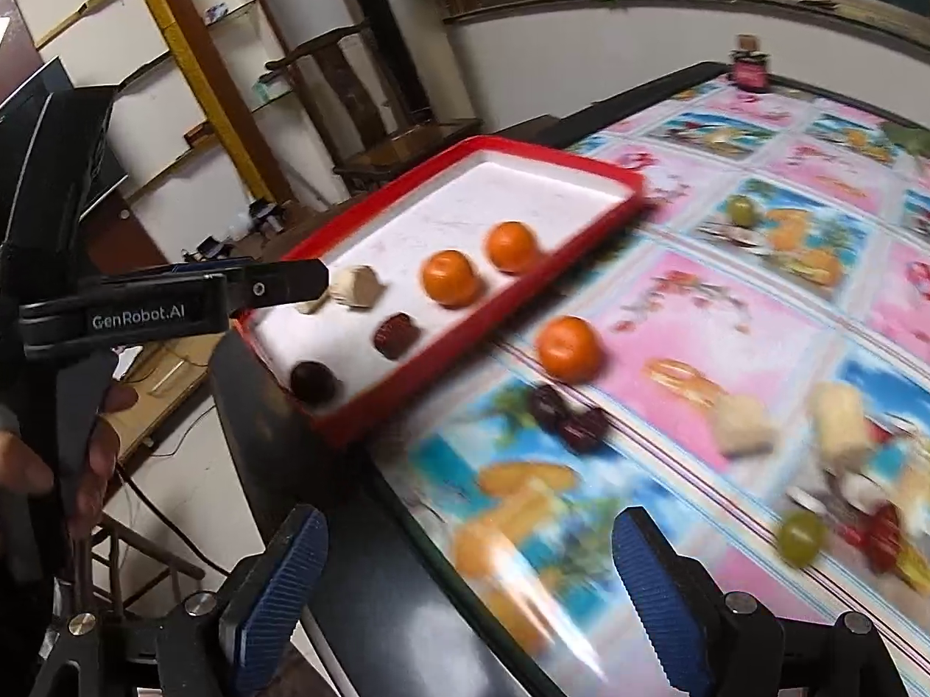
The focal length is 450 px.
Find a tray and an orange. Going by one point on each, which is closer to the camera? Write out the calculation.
Tray: pixel (481, 182), depth ≈ 40.7 cm
Orange: pixel (567, 341), depth ≈ 22.7 cm
Depths: 22.7 < 40.7
Answer: orange
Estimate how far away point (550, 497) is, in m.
0.20
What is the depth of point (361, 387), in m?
0.28
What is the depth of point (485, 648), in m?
0.16
